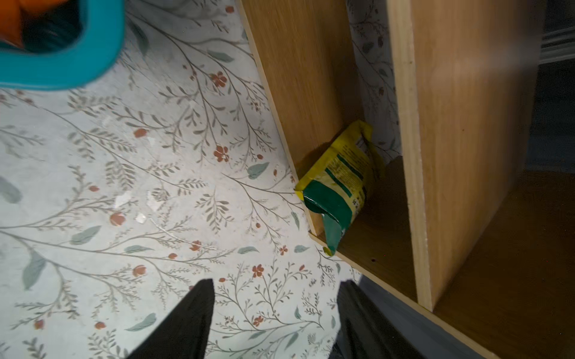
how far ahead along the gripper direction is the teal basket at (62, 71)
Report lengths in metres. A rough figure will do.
The teal basket at (62, 71) is 0.03 m ahead.
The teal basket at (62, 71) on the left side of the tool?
Yes.
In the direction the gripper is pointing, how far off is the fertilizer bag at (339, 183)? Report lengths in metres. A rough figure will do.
0.17 m or so.
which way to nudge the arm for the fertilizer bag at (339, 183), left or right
The answer is right.
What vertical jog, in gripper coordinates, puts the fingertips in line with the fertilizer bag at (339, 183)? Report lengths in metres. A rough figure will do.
It's 0.04 m down in the gripper's frame.
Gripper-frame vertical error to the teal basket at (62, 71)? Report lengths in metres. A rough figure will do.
Shift 0.09 m up.
